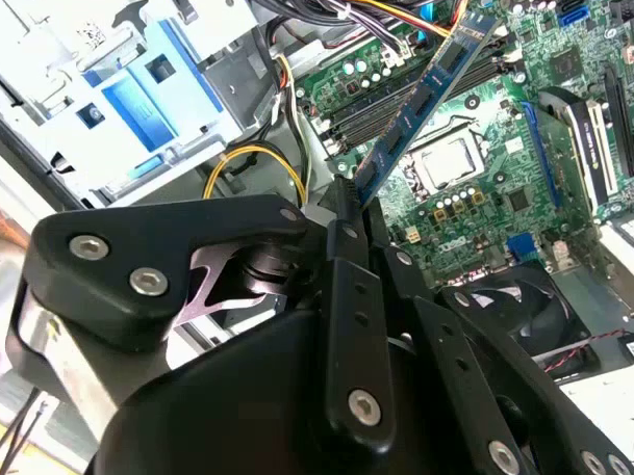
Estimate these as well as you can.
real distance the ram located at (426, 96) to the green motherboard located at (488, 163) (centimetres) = 23.5
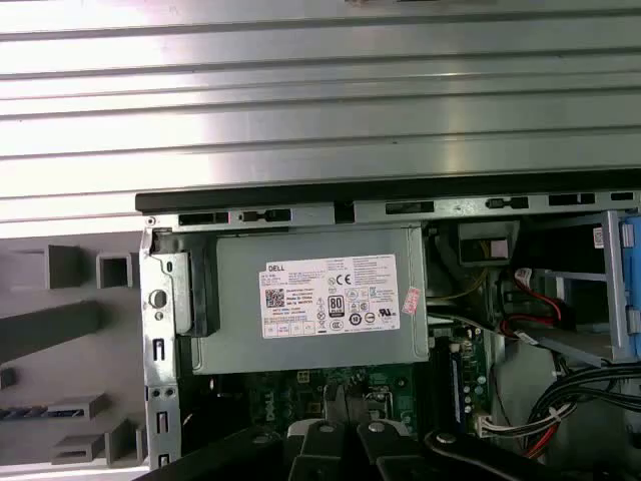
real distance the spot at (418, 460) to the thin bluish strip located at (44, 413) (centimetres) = 38.9
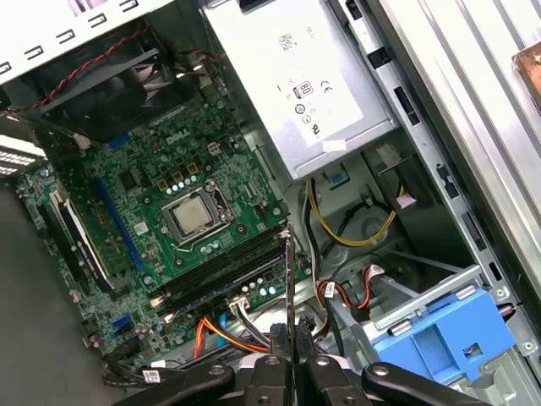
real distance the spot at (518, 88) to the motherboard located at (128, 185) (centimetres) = 34.8
